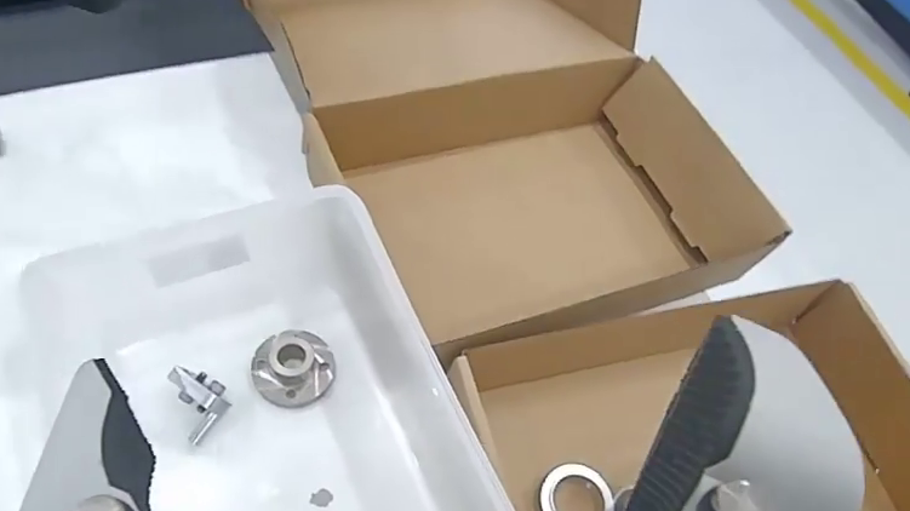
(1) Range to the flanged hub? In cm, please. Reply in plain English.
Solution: Roughly 38.8 cm from the viewpoint.
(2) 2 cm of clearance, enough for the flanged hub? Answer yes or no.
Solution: No.
